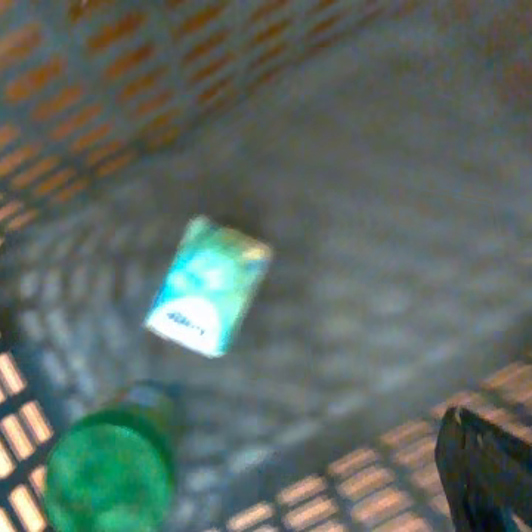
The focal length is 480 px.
The green wipes pack lies ahead of the gripper tips, along the gripper axis, by 190 mm.
Measured left/right from the fingertips, the green wipes pack sits 6 mm to the right.
